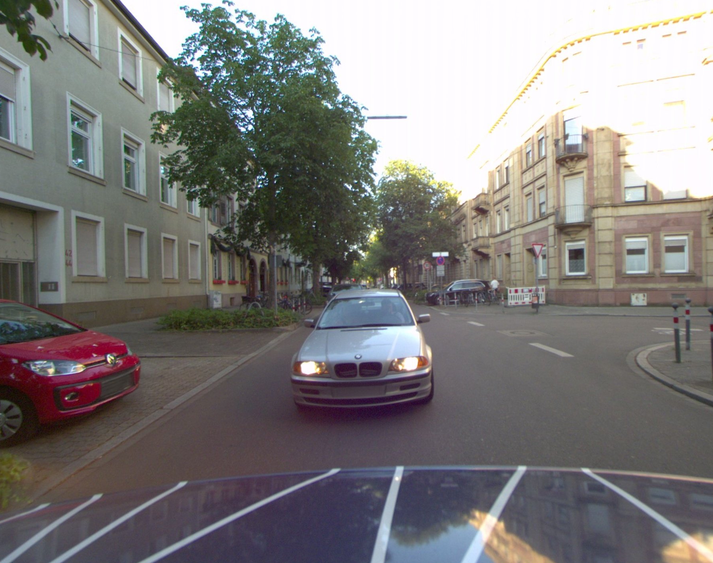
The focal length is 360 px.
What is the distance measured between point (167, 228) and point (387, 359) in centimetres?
1700

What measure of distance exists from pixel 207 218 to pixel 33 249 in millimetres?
10872

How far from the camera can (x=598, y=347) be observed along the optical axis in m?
7.90

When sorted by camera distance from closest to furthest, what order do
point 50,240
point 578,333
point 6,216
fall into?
point 578,333 → point 6,216 → point 50,240

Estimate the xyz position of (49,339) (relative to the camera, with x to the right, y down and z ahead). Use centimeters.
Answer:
(-396, 77, 533)

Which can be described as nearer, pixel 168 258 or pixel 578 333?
pixel 578 333

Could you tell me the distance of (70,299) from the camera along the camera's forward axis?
12.6 metres

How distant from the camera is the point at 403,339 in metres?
4.87

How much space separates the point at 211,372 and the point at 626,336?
35.0 ft

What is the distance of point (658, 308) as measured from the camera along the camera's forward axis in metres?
15.8

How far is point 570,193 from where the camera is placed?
18.0m

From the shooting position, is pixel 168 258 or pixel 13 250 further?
pixel 168 258

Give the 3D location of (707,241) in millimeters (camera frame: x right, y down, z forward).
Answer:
(16574, -1864, 14993)

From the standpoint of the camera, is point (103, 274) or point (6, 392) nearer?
point (6, 392)

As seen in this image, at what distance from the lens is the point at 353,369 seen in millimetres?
3987

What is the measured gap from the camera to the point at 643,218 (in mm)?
16139

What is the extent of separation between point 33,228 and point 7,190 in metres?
1.67

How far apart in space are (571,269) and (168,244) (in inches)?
803

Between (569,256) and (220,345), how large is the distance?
2045 centimetres

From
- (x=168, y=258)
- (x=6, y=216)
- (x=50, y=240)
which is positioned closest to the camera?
(x=6, y=216)

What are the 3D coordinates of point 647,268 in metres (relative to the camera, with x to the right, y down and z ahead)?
(14.54, -0.63, 16.21)

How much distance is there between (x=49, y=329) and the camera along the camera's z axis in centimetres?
532

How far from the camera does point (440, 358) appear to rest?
7.32 meters
